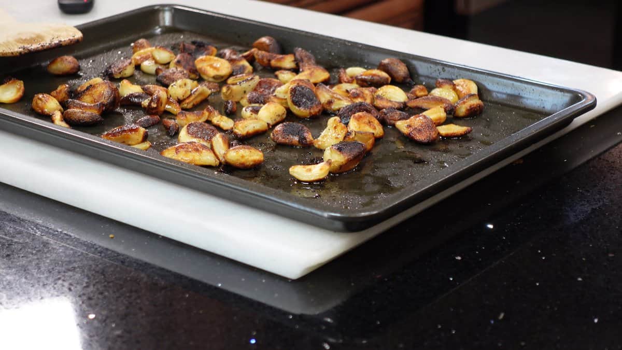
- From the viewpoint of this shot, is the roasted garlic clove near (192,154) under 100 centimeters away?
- Yes.
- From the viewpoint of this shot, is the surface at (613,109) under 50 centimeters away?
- No.
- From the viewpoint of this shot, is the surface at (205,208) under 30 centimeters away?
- No.
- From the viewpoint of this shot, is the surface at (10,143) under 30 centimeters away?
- No.
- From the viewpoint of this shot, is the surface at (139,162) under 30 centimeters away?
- No.
